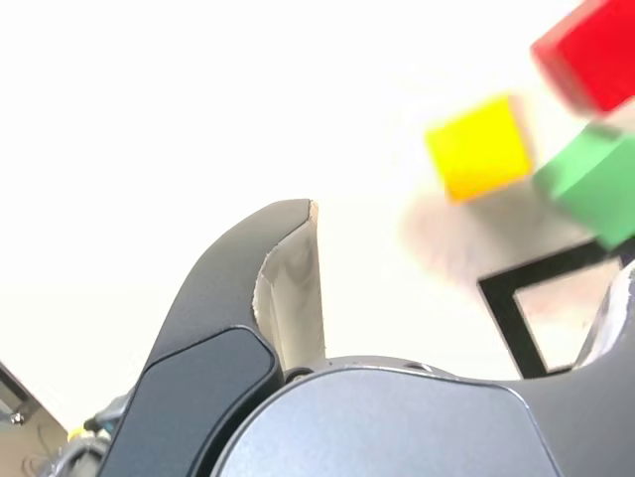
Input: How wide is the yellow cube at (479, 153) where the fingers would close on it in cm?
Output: Around 4.3 centimeters.
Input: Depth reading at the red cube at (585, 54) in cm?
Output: Around 15.9 centimeters.
